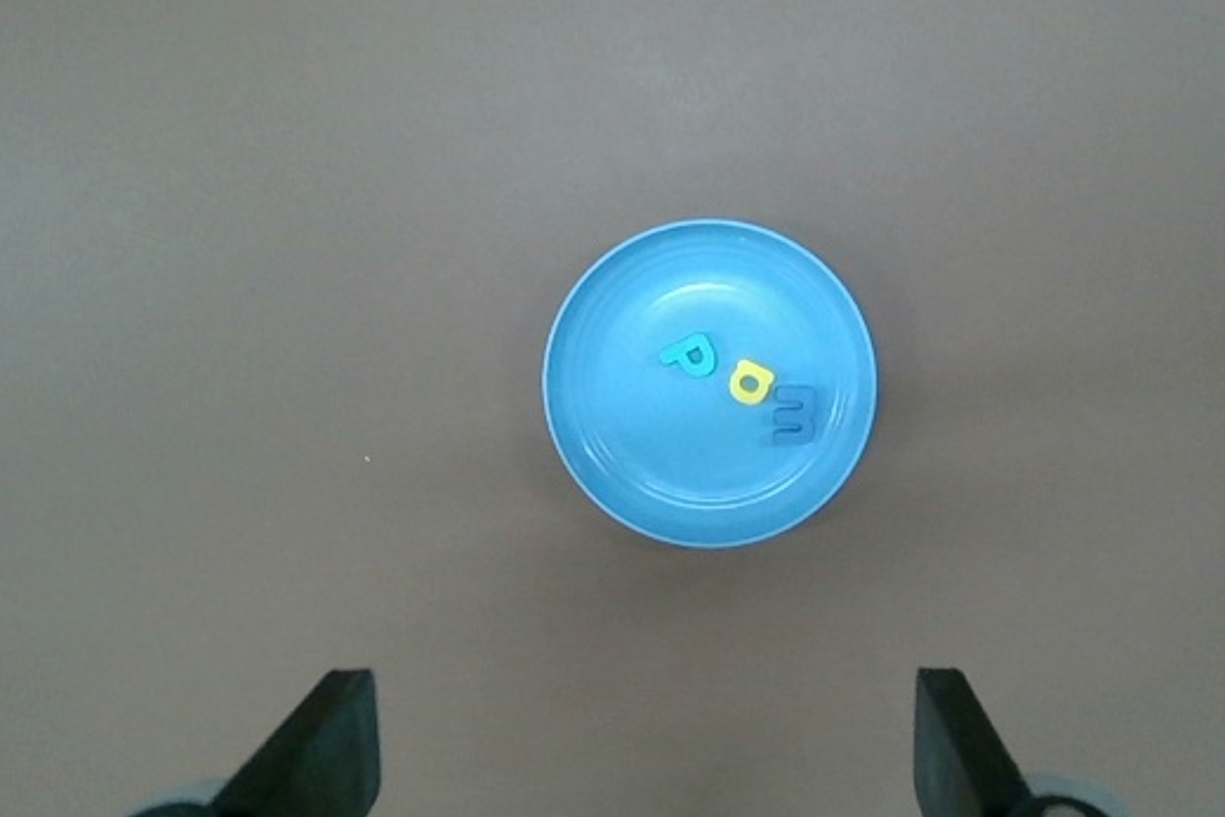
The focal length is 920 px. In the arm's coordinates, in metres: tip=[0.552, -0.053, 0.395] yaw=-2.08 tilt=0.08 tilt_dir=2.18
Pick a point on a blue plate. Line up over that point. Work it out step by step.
Blue plate: at (707, 368)
Where the gripper would land: (713, 341)
Gap right in the image ≈ -0.004 m
Gap up in the image ≈ -0.016 m
Image right, in the arm's axes = (cos(yaw), sin(yaw)) = (cos(-2.08), sin(-2.08)) = (-0.487, -0.873)
Image up, in the arm's axes = (-sin(yaw), cos(yaw)) = (0.873, -0.487)
Move = gap right · image right + gap up · image up = -0.004 · (-0.487, -0.873) + (-0.016) · (0.873, -0.487) = (-0.012, 0.011) m
Goal = tip + move = (0.552, -0.053) + (-0.012, 0.011) = (0.540, -0.042) m
Distance to move = √((-0.012)² + 0.011²) = 0.016 m
Lined up already (within 0.02 m)? 0.016 < 0.02, so yes
